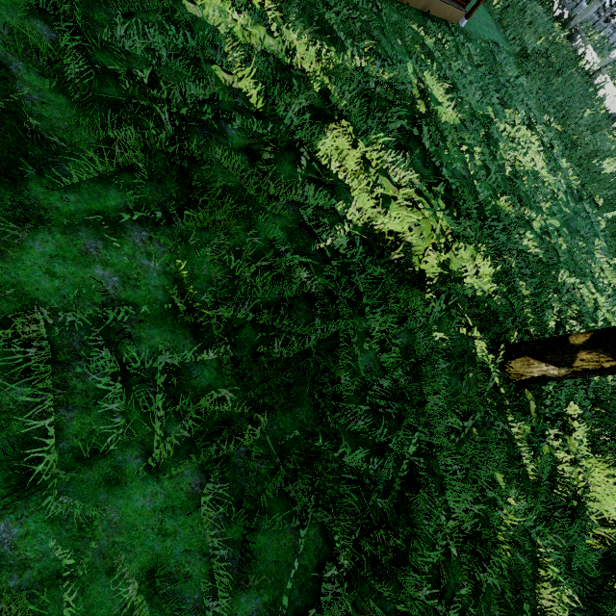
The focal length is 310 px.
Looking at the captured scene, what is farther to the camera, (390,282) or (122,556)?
(390,282)

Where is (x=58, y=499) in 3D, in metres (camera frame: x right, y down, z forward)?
(-1.98, 1.52, 2.44)

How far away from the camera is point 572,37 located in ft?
66.2

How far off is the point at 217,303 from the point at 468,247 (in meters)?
5.68

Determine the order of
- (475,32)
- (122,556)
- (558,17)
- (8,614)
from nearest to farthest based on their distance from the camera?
(8,614) < (122,556) < (475,32) < (558,17)

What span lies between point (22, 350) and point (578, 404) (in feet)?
32.5

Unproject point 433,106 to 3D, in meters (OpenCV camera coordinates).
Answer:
(3.10, -4.97, 7.59)

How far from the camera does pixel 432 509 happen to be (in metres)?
4.06

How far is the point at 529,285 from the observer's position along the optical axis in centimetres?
752

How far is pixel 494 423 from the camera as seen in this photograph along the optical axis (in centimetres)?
540

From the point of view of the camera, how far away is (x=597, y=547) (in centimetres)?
562

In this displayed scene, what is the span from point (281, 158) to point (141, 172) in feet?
6.69

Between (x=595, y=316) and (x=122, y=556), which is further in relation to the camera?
(x=595, y=316)

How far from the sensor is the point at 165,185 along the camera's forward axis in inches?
144

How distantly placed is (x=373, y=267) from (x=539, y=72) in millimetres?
16635

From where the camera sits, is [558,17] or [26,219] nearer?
[26,219]

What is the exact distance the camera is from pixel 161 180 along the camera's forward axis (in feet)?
12.0

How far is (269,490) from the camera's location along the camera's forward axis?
3244 millimetres

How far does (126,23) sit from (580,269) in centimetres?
1263

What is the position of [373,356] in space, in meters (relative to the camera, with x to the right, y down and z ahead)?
(0.96, 0.71, 4.48)

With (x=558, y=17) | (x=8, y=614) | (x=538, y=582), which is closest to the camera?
(x=8, y=614)

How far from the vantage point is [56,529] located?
2.39m

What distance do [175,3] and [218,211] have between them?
3478mm
